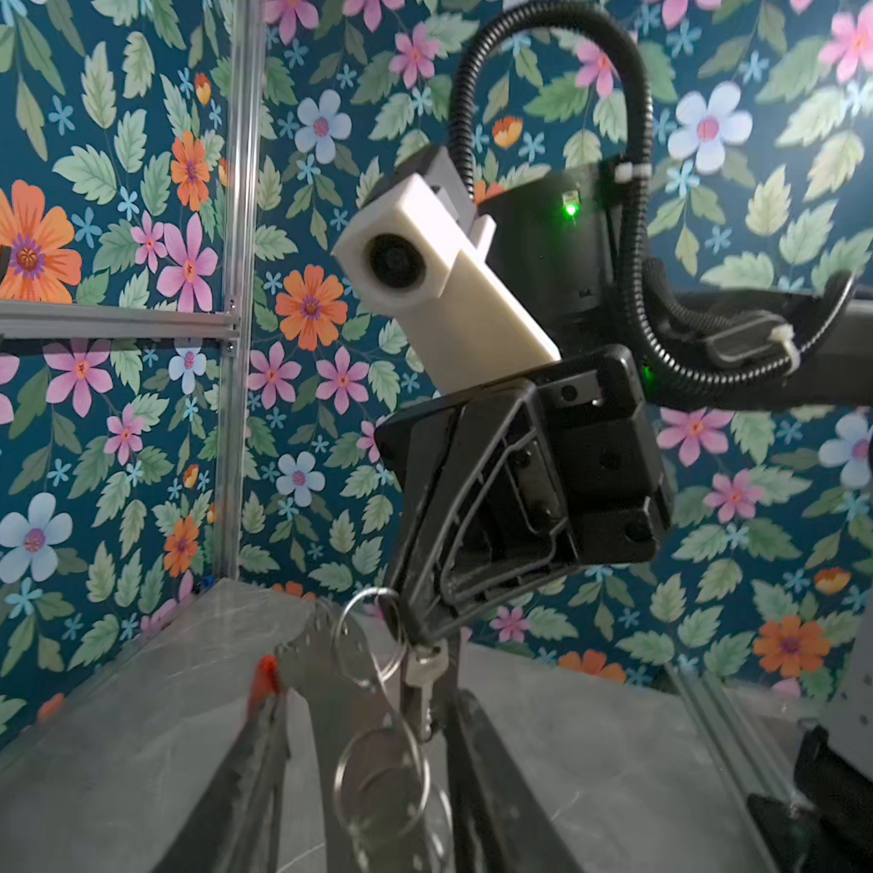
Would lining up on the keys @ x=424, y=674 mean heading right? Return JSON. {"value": true}
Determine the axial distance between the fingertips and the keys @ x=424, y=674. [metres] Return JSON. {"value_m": 0.033}
